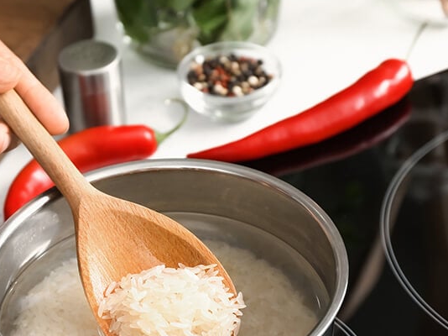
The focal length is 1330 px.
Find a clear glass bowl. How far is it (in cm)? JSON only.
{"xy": [228, 102], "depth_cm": 75.6}
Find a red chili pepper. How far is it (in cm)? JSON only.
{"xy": [323, 116], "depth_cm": 73.2}
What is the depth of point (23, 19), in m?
0.81
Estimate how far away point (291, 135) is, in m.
0.73
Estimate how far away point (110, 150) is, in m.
0.73
